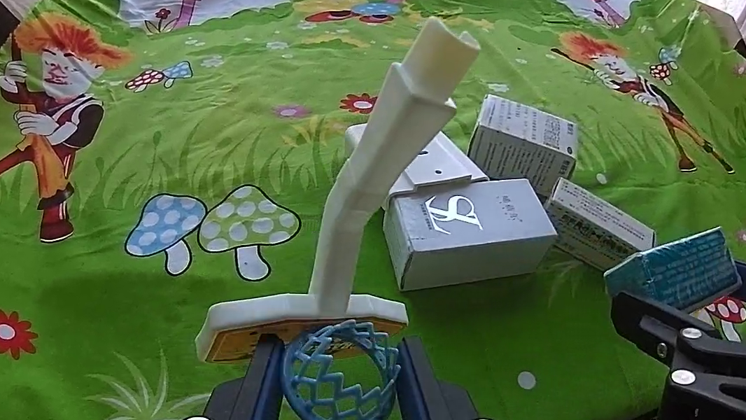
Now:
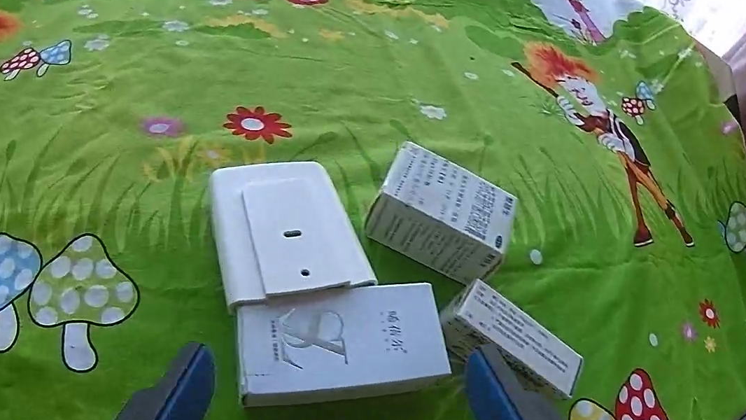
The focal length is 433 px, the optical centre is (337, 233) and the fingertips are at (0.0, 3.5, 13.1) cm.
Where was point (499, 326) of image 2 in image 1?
[584, 207]
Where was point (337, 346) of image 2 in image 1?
[471, 218]
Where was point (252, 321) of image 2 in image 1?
[406, 206]
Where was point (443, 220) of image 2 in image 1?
[526, 138]
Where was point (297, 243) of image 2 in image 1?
[427, 157]
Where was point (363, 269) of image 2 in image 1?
[477, 171]
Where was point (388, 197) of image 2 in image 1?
[483, 128]
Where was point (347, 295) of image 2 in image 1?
[470, 187]
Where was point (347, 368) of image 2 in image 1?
[482, 232]
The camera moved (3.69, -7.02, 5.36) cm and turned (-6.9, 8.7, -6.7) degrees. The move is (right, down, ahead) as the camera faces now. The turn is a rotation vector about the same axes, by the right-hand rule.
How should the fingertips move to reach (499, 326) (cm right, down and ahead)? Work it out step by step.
In image 1: (584, 207)
Lens distortion: noticeable, but triangulation still works here
Without the rotation = (584, 207) rotated by (6.9, -8.7, 6.7) degrees = (509, 182)
Disparity in y = 182 − 326 = -144 px
Pixels from centre = 182 − 233 = -51 px
Depth = (focal length × move down − pixels from centre × move ahead) ÷ disparity = (433 × (-7.02) − (-51) × 5.36) ÷ (-144) = (-3039.66 − (-273.36)) ÷ (-144) = -2766.3 ÷ (-144) = 19.2 cm
Right of the camera ≈ 7.7 cm
Down from the camera ≈ 4.4 cm
Offset = (right, down, depth) − fingertips = (7.7, 4.4, 19.2) − (0.0, 3.5, 13.1) = (7.7, 0.9, 6.1) cm
Between the fingers? no
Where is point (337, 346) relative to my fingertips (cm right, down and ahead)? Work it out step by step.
In image 1: (471, 218)
Lens distortion: small
Without the rotation = (471, 218) rotated by (6.9, -8.7, 6.7) degrees = (406, 178)
Disparity in y = 178 − 346 = -168 px
Pixels from centre = 178 − 233 = -55 px
Depth = (focal length × move down − pixels from centre × move ahead) ÷ disparity = (433 × (-7.02) − (-55) × 5.36) ÷ (-168) = (-3039.66 − (-294.8)) ÷ (-168) = -2744.86 ÷ (-168) = 16.3 cm
Right of the camera = (x − centre x) × depth ÷ focal length = (337 − 337) × 16.3 ÷ 433 = 0.0 cm
Down from the camera = (y − centre y) × depth ÷ focal length = (346 − 233) × 16.3 ÷ 433 = 4.3 cm
Offset = (right, down, depth) − fingertips = (0.0, 4.3, 16.3) − (0.0, 3.5, 13.1) = (0.0, 0.8, 3.2) cm
Between the fingers? no
